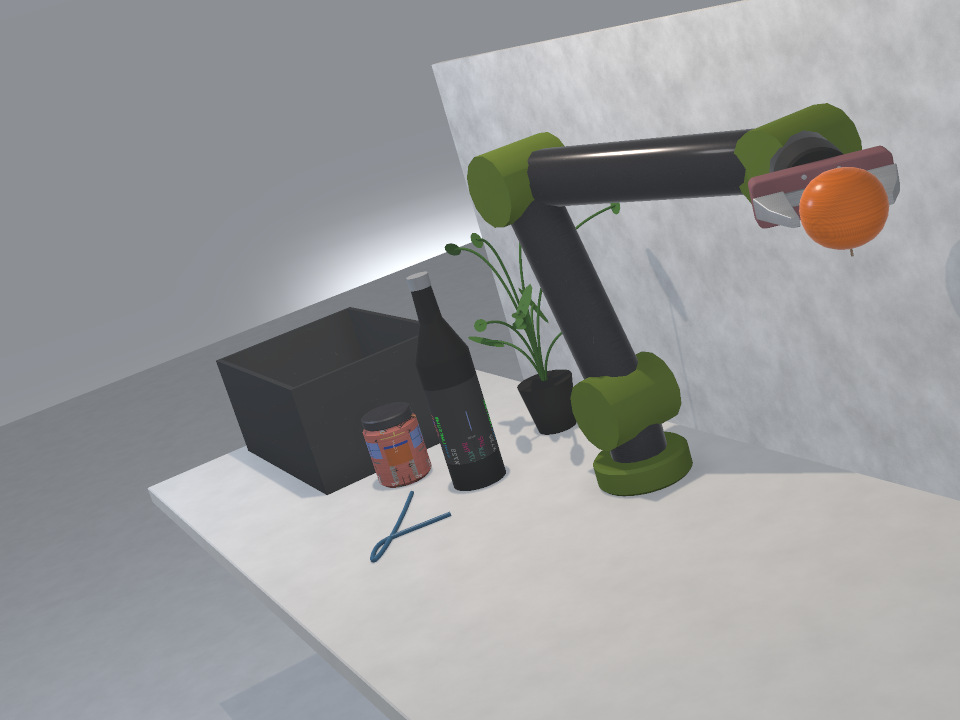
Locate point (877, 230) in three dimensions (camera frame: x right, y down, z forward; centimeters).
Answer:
(35.4, -11.5, 115.2)

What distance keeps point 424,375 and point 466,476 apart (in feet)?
0.498

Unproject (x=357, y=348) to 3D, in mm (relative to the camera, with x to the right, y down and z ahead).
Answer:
(-219, -21, 2312)

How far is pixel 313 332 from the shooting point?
2269 millimetres

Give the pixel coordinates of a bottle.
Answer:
[454, 395]

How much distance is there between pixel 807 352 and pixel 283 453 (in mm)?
828

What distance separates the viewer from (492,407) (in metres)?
2.085

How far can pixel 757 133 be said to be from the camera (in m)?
1.368

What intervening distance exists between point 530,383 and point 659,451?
13.23 inches

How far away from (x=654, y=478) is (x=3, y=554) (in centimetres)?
319.3

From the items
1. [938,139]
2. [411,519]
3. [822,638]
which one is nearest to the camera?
[822,638]

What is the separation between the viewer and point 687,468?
1602 mm

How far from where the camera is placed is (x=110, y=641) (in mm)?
3271

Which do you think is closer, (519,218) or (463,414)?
(519,218)

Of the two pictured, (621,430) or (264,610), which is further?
(264,610)

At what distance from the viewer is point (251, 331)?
6.463 m

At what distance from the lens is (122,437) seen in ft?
17.037

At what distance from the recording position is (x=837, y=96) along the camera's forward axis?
1.497 m
